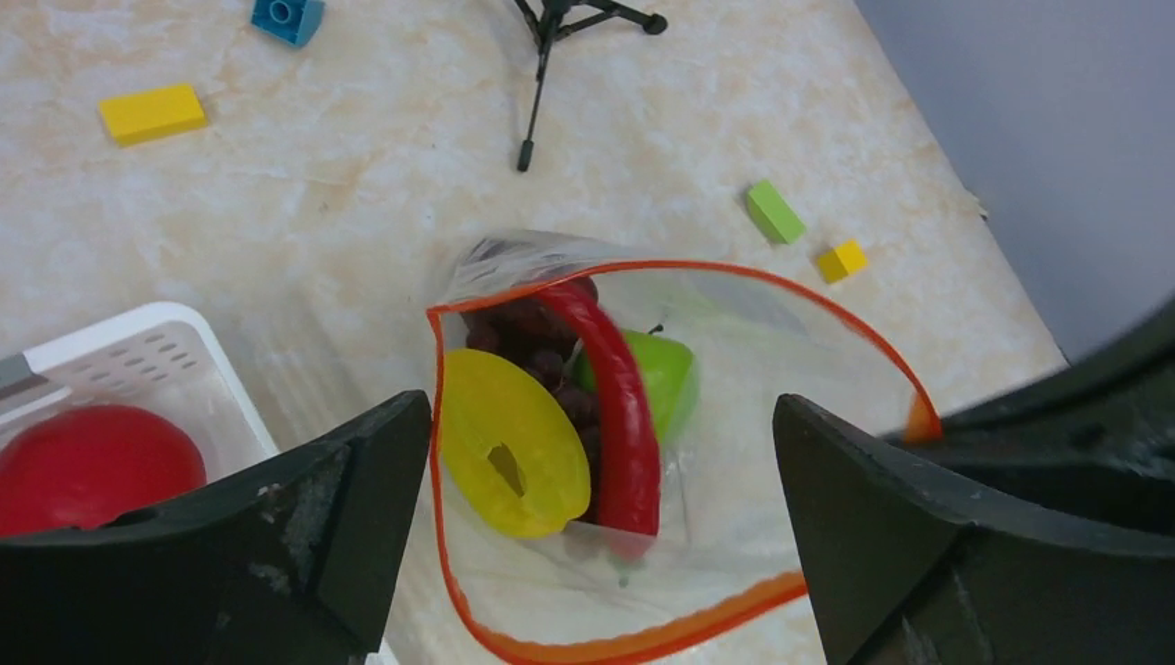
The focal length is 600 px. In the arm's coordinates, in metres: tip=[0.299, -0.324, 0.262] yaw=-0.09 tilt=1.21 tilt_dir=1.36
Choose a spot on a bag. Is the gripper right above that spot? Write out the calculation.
Bag: at (556, 603)
Going straight down, the gripper lands at: (512, 461)
Error right in the picture ≈ 0.051 m
Error up in the picture ≈ -0.070 m
Picture right, in the arm's axes = (cos(yaw), sin(yaw)) = (cos(-0.09), sin(-0.09)) = (0.996, -0.090)
Picture up, in the arm's axes = (-sin(yaw), cos(yaw)) = (0.090, 0.996)
Move = error right * picture right + error up * picture up = 0.051 * (0.996, -0.090) + (-0.070) * (0.090, 0.996) = (0.044, -0.074) m
New position = tip + move = (0.299, -0.324) + (0.044, -0.074) = (0.343, -0.398) m
Length of the move = sqrt(0.044^2 + (-0.074)^2) = 0.086 m
Lined up (within 0.02 m)? 0.086 >= 0.02, so no
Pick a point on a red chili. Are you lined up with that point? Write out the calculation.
Red chili: at (629, 453)
Going straight down, the gripper lands at: (512, 461)
Error right in the picture ≈ 0.050 m
Error up in the picture ≈ 0.004 m
Picture right, in the arm's axes = (cos(yaw), sin(yaw)) = (cos(-0.09), sin(-0.09)) = (0.996, -0.090)
Picture up, in the arm's axes = (-sin(yaw), cos(yaw)) = (0.090, 0.996)
Move = error right * picture right + error up * picture up = 0.050 * (0.996, -0.090) + 0.004 * (0.090, 0.996) = (0.050, -0.001) m
New position = tip + move = (0.299, -0.324) + (0.050, -0.001) = (0.349, -0.325) m
Length of the move = sqrt(0.050^2 + (-0.001)^2) = 0.050 m
Lined up (within 0.02 m)? 0.050 >= 0.02, so no
